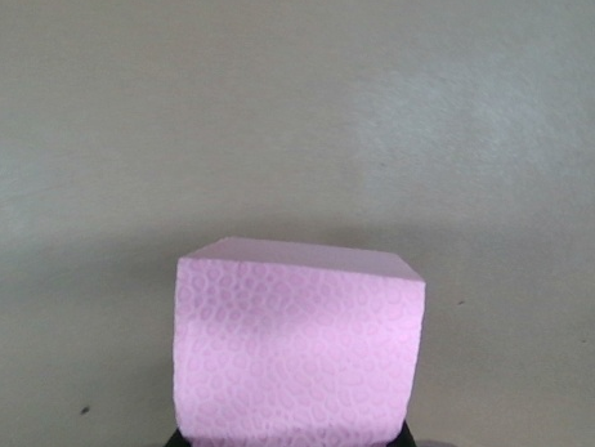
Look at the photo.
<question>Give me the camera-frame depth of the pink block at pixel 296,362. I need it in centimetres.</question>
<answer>Around 11.5 centimetres.</answer>
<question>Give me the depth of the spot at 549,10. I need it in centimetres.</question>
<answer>Around 21.3 centimetres.</answer>
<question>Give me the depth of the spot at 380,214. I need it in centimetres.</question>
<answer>Around 22.6 centimetres.</answer>
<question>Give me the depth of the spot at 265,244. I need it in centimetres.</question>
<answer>Around 16.8 centimetres.</answer>
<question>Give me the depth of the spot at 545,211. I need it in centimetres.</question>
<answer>Around 21.9 centimetres.</answer>
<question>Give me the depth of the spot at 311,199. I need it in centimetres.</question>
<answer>Around 22.8 centimetres.</answer>
